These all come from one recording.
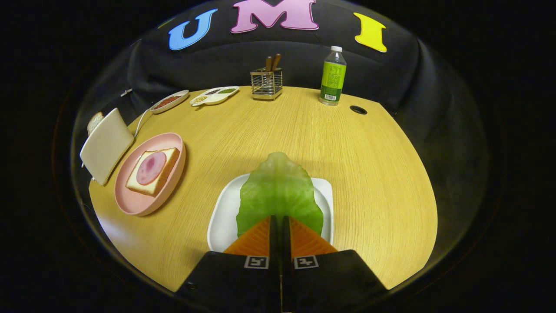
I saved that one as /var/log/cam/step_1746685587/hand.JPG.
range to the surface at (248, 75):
20.5 in
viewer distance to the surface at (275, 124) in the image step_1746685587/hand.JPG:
11.7 in
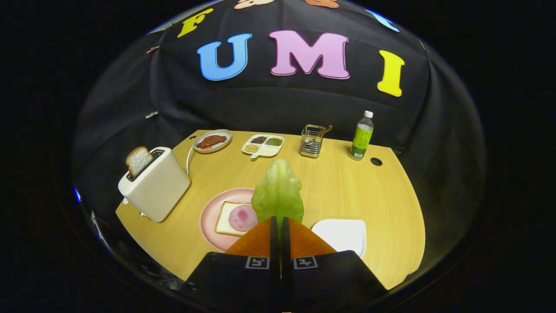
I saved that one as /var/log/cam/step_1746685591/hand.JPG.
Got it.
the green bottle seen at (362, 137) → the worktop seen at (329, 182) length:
8.7 in
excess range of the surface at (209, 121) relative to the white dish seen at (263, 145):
8.0 in
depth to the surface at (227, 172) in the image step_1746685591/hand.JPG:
19.3 in
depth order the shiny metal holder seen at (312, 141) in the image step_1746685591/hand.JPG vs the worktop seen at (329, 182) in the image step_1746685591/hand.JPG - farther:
the shiny metal holder
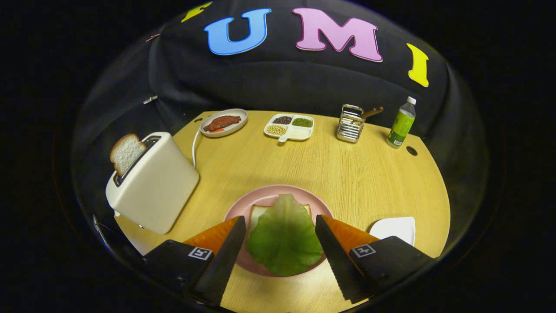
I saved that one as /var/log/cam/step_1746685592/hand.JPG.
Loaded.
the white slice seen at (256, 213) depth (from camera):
9.2 in
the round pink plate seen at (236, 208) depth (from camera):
9.9 in
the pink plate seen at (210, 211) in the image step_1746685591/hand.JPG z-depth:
12.8 in
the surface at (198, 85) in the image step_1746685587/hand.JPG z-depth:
21.9 in
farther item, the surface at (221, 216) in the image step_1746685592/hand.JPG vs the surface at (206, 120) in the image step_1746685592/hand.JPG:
the surface at (206, 120) in the image step_1746685592/hand.JPG
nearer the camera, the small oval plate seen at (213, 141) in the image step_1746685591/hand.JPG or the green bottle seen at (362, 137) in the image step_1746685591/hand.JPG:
the green bottle
